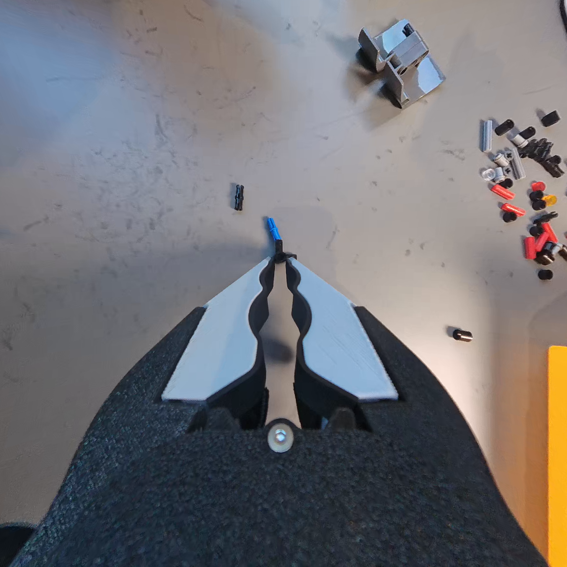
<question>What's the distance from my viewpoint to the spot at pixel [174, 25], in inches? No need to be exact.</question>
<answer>6 inches.</answer>
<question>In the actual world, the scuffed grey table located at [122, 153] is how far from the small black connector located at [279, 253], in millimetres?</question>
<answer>120 millimetres.</answer>
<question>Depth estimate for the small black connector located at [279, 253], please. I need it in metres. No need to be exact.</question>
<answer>0.15 metres.</answer>
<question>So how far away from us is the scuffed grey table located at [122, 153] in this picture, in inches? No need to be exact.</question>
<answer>6 inches.</answer>
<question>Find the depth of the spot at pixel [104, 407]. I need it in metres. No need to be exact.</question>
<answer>0.06 metres.</answer>
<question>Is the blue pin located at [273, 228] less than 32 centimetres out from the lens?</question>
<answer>Yes.</answer>
